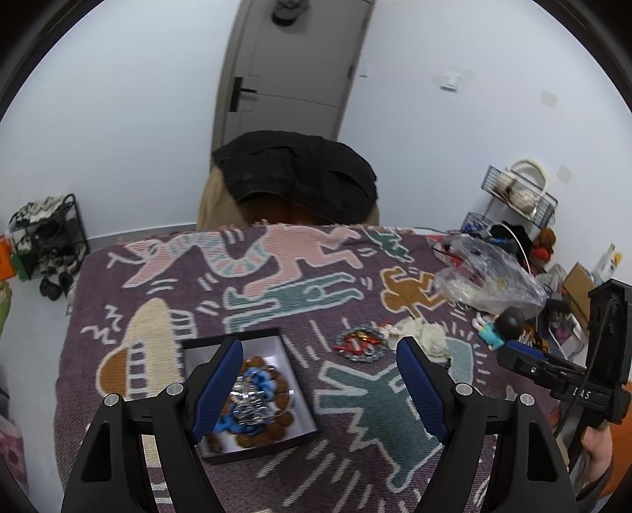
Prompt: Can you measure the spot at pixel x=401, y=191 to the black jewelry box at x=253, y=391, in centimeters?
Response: 122.2 centimeters

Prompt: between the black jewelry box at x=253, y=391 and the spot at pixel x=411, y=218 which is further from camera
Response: The spot at pixel x=411, y=218

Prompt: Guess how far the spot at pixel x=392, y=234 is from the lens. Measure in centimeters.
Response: 56.2 centimeters

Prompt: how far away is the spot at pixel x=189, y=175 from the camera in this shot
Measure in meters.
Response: 1.326 meters

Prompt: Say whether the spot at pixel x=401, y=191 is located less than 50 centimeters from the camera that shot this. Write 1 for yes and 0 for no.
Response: 0

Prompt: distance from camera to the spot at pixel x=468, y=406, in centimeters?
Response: 6.1 centimeters

